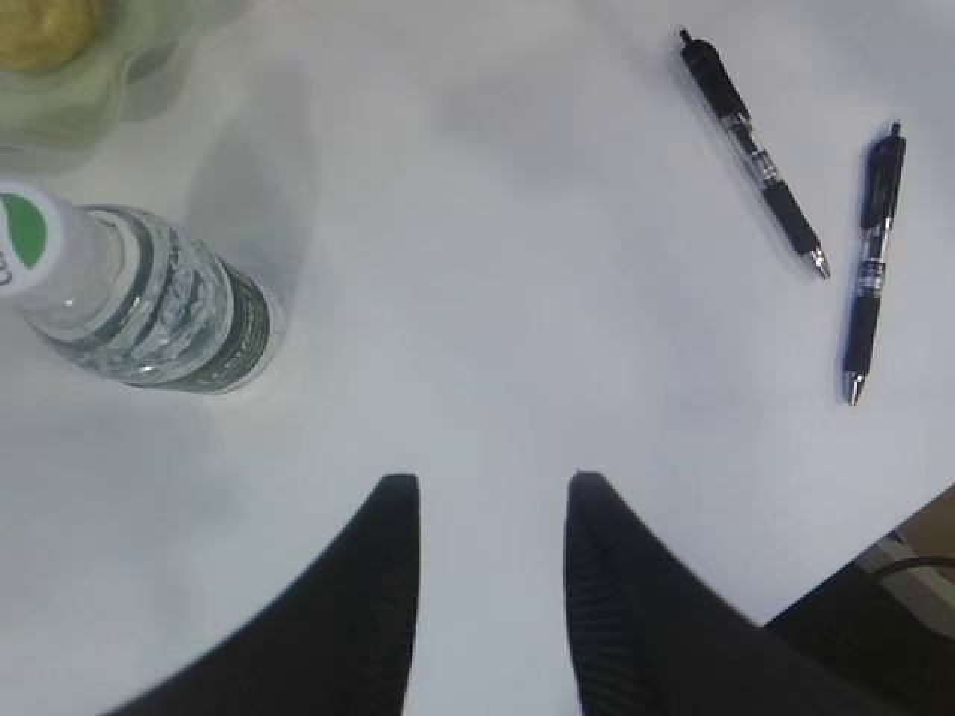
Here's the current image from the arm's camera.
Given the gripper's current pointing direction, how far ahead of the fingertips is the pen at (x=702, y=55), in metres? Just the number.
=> 0.309
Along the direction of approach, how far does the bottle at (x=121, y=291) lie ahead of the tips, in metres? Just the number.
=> 0.117
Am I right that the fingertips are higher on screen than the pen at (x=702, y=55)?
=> no
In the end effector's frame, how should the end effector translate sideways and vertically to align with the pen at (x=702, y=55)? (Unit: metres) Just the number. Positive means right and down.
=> (0.111, -0.069)
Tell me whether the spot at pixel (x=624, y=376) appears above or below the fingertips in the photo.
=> above
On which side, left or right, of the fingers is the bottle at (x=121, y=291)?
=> left
